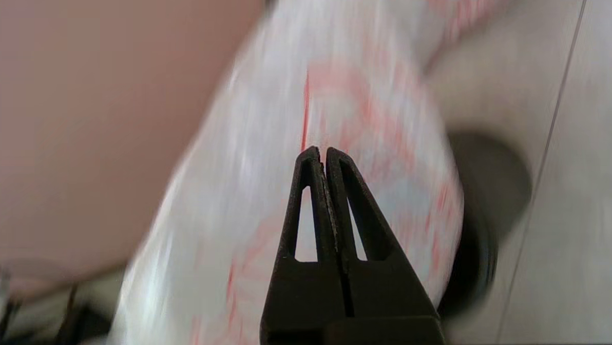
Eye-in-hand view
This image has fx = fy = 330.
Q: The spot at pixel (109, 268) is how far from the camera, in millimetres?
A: 693 mm
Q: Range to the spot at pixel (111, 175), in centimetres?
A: 66 cm
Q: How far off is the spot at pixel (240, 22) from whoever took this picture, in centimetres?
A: 80 cm
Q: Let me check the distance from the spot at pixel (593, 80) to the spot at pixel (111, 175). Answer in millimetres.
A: 828 mm
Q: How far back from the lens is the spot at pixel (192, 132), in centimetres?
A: 77 cm
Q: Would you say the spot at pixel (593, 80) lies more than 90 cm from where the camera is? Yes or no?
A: No
